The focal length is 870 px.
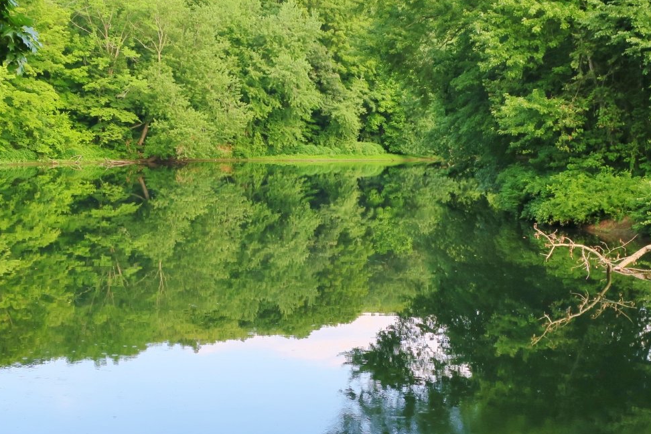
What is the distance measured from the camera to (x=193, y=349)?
496 inches

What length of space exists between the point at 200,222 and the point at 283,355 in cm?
1511

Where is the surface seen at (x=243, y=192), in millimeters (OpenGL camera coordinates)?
(-3555, 1043, -37859)

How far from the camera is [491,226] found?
27.8 metres

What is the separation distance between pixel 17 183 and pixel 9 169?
388 inches

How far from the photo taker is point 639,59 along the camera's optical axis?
2231cm

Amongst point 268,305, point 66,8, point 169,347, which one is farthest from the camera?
point 66,8

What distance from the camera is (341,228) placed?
27.2m

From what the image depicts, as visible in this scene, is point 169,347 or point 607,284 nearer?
point 169,347

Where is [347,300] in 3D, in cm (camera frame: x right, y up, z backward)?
(43, -162, -1669)

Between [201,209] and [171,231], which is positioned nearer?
[171,231]

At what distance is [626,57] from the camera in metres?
22.5

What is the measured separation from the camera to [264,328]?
1417 cm

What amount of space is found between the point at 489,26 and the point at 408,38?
7.98 m

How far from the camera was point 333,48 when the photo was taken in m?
69.7

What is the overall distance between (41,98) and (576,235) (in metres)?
35.4

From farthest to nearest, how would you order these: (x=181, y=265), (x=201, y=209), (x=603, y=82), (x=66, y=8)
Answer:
(x=66, y=8) → (x=201, y=209) → (x=603, y=82) → (x=181, y=265)

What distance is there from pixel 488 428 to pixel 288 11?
56626 mm

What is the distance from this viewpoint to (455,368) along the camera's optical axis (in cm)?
1155

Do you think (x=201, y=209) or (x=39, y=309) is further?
(x=201, y=209)

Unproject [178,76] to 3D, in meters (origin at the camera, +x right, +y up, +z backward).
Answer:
(-9.03, 8.65, -54.00)

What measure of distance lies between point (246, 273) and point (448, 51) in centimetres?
1165

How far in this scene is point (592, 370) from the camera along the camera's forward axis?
1112 cm
